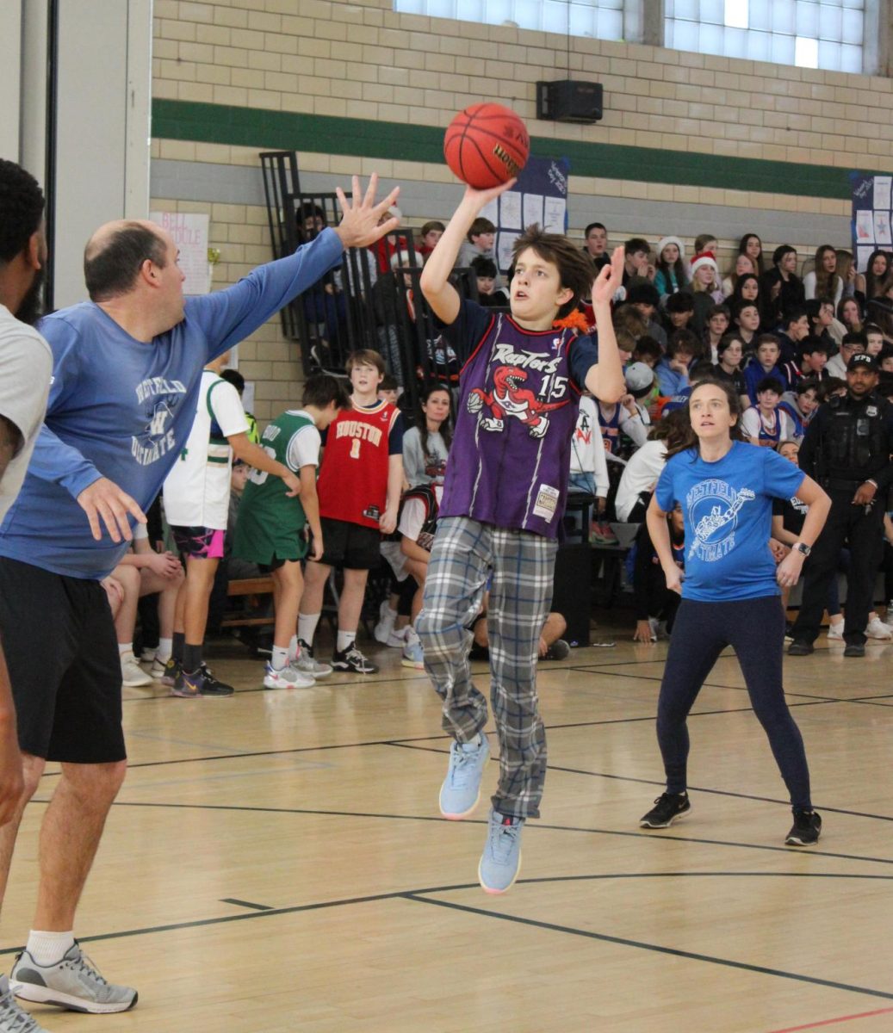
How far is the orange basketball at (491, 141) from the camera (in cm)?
865.3
